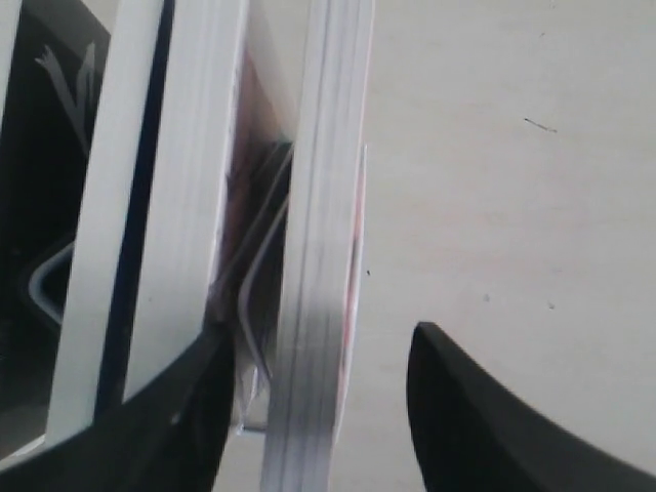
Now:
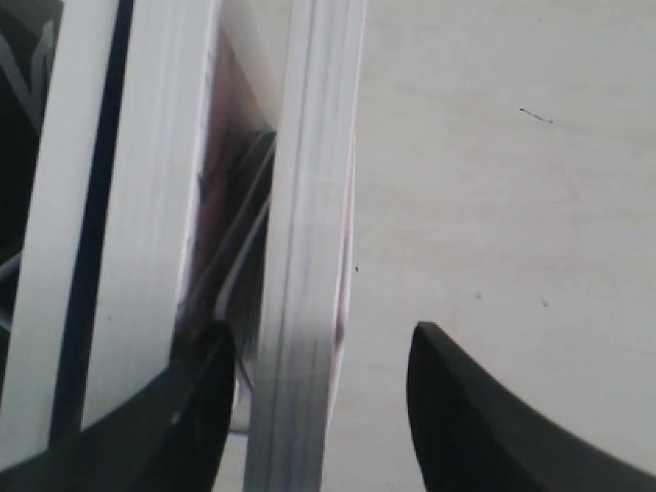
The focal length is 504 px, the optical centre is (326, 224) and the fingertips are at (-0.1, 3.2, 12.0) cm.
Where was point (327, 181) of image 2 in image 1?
[338, 178]
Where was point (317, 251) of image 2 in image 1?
[329, 240]
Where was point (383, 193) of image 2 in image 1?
[393, 199]
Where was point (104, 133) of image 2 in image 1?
[145, 137]
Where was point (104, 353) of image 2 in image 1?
[144, 330]
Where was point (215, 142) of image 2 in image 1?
[240, 149]
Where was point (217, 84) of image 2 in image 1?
[242, 98]
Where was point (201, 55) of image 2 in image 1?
[230, 68]
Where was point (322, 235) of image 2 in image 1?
[334, 226]
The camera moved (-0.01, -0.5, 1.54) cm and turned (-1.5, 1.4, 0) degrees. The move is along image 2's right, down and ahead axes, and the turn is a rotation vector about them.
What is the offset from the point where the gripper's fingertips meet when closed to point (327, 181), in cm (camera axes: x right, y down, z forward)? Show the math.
Same point in image 1: (338, 178)
Lens distortion: small
Without the rotation = (338, 178) rotated by (1.5, -1.4, 0) degrees = (326, 165)
Disparity in y = 165 − 181 = -16 px
Pixels from centre = 165 − 224 = -59 px
Depth = (focal length × move down − pixels from centre × move ahead) ÷ disparity = (504 × (-0.5) − (-59) × 1.54) ÷ (-16) = (-252 − (-90.86)) ÷ (-16) = -161.14 ÷ (-16) = 10.1 cm
Right of the camera = (x − centre x) × depth ÷ focal length = (327 − 326) × 10.1 ÷ 504 = 0.0 cm
Down from the camera = (y − centre y) × depth ÷ focal length = (181 − 224) × 10.1 ÷ 504 = -0.9 cm
Offset = (right, down, depth) − fingertips = (0.0, -0.9, 10.1) − (-0.1, 3.2, 12.0) = (0.1, -4.1, -1.9) cm
Between the fingers? no
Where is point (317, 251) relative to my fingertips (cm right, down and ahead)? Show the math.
Same point in image 1: (329, 240)
Lens distortion: small
Without the rotation = (329, 240) rotated by (1.5, -1.4, 0) degrees = (317, 227)
Disparity in y = 227 − 251 = -24 px
Pixels from centre = 227 − 224 = 3 px
Depth = (focal length × move down − pixels from centre × move ahead) ÷ disparity = (504 × (-0.5) − 3 × 1.54) ÷ (-24) = (-252 − 4.62) ÷ (-24) = -256.62 ÷ (-24) = 10.7 cm
Right of the camera = (x − centre x) × depth ÷ focal length = (317 − 326) × 10.7 ÷ 504 = -0.2 cm
Down from the camera = (y − centre y) × depth ÷ focal length = (251 − 224) × 10.7 ÷ 504 = 0.6 cm
Offset = (right, down, depth) − fingertips = (-0.2, 0.6, 10.7) − (-0.1, 3.2, 12.0) = (-0.1, -2.6, -1.3) cm
Between the fingers? no
